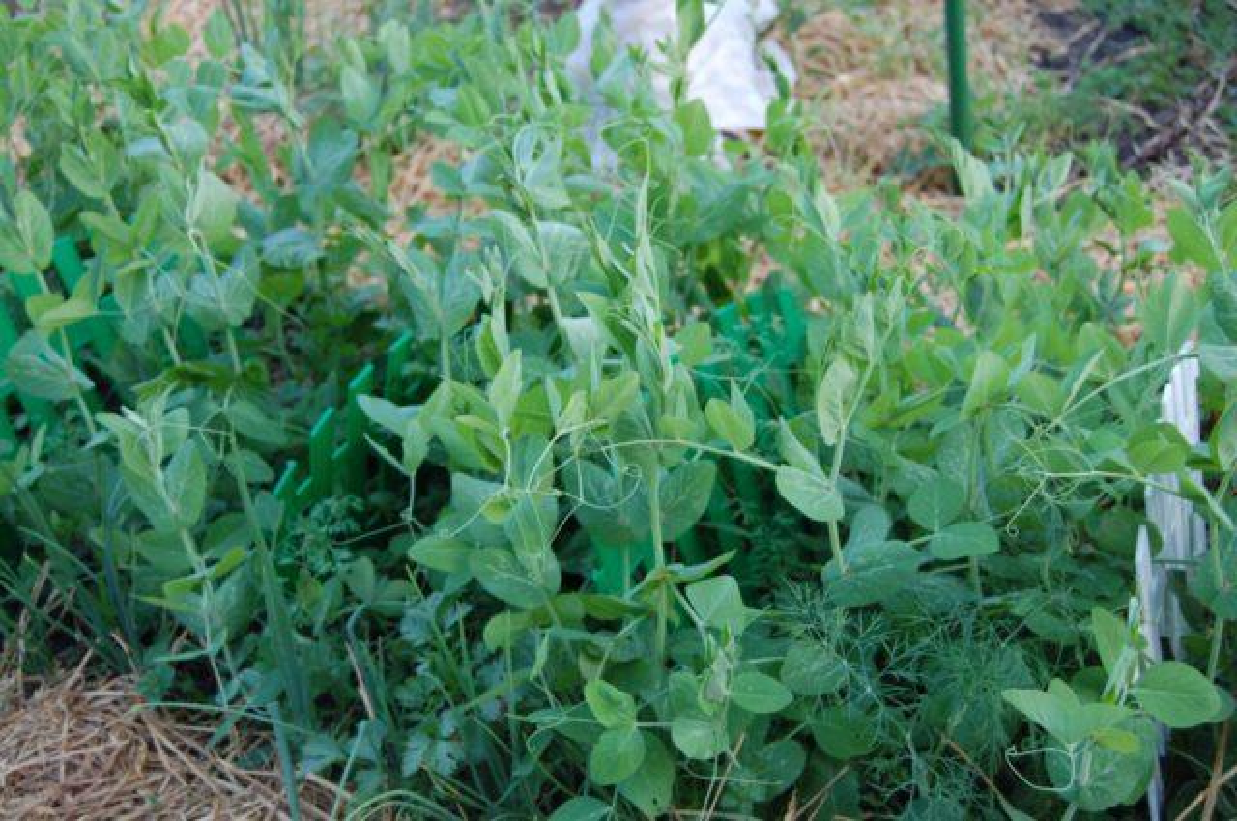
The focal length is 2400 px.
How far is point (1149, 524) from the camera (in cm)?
184.4
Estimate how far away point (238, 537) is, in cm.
207.8
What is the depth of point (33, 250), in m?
2.149
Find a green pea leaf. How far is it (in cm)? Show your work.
Position in the image: (870, 572)
Opposite edges: (826, 590), (920, 555)
Size in pixels = sqrt((920 - 826)**2 + (590 - 555)**2) = 100 px
Actual size ~ 7.5 cm
Distance from the camera = focal length * actual size / size in pixels = 2400 * 7.5 / 100 = 180.0 cm
